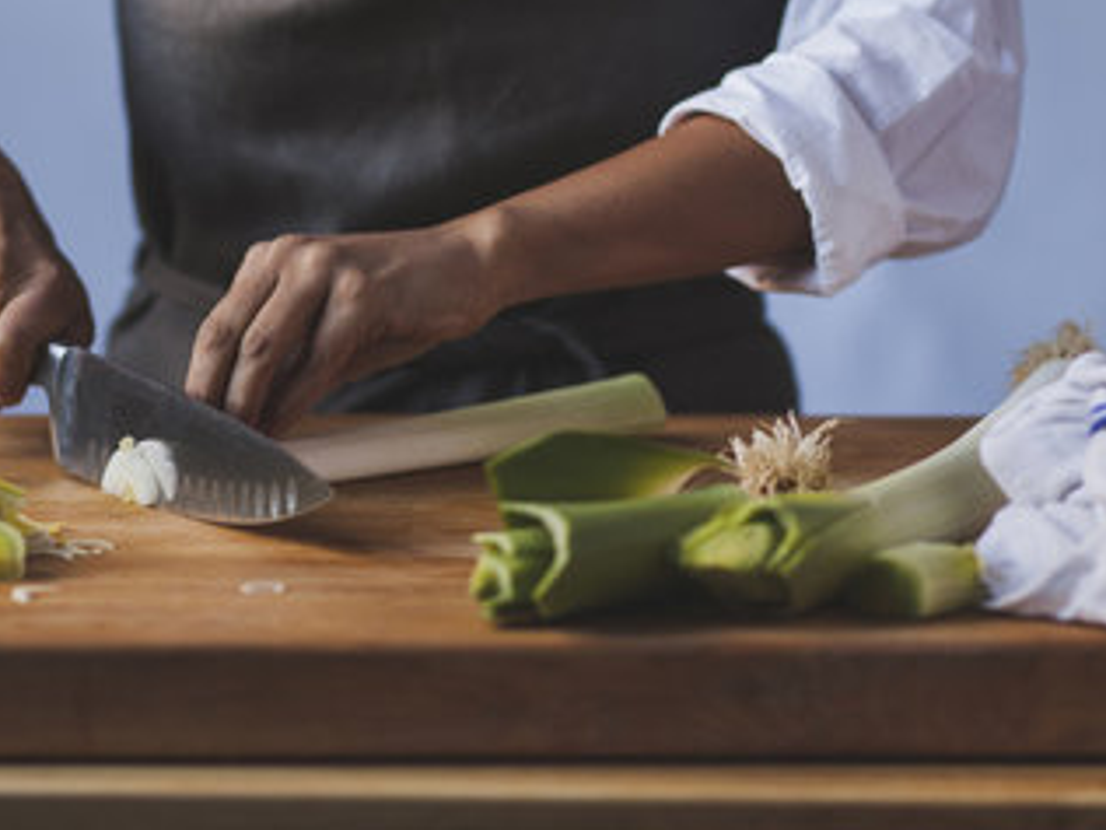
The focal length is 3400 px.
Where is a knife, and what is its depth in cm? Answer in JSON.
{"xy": [183, 429], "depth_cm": 165.7}
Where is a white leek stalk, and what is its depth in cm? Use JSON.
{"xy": [481, 429], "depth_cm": 174.3}
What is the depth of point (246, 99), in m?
2.036
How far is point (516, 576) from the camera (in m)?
1.464
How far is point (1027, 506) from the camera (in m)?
1.543
